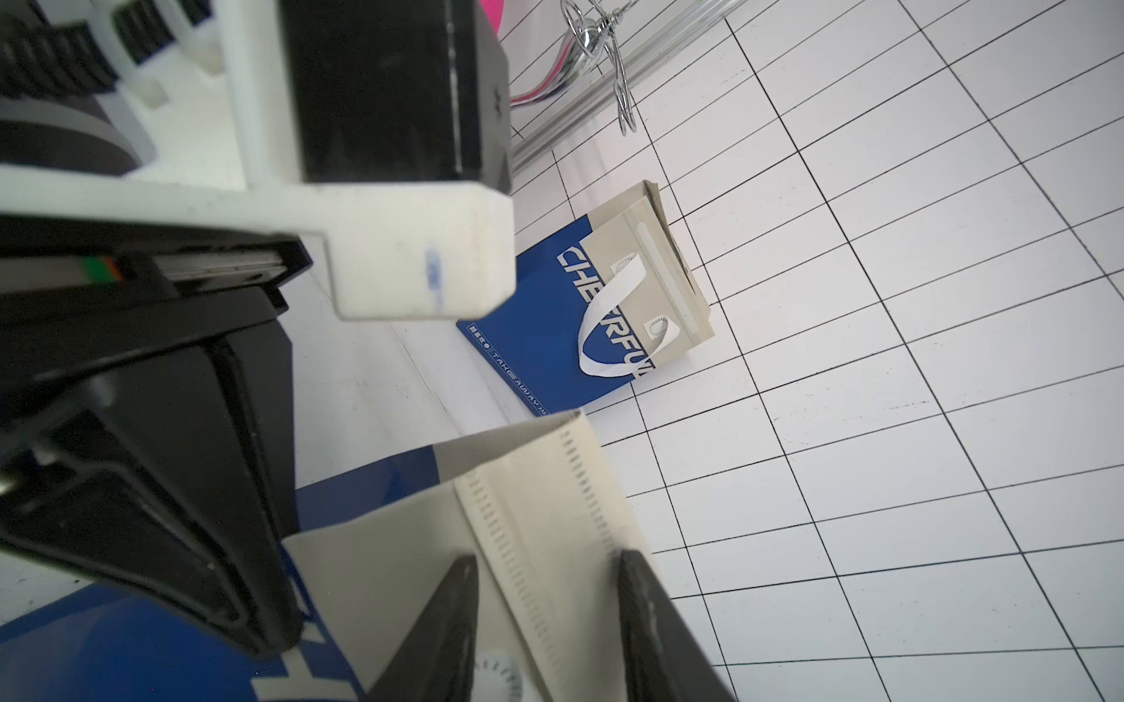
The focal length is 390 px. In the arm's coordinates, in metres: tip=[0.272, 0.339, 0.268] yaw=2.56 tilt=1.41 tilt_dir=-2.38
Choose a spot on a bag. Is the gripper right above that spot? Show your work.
Bag: at (389, 566)
Going straight down, the gripper lands at: (549, 574)
Error right in the image ~ -0.022 m
Error up in the image ~ 0.001 m
Image right, in the arm's axes = (cos(yaw), sin(yaw)) = (cos(2.56), sin(2.56)) = (-0.836, 0.549)
Image up, in the arm's axes = (-sin(yaw), cos(yaw)) = (-0.549, -0.836)
Move = error right * image right + error up * image up = -0.022 * (-0.836, 0.549) + 0.001 * (-0.549, -0.836) = (0.018, -0.013) m
New position = tip + move = (0.272, 0.339) + (0.018, -0.013) = (0.290, 0.326) m
Length of the move = sqrt(0.018**2 + (-0.013)**2) = 0.022 m
Lined up (within 0.02 m)? 0.022 >= 0.02, so no
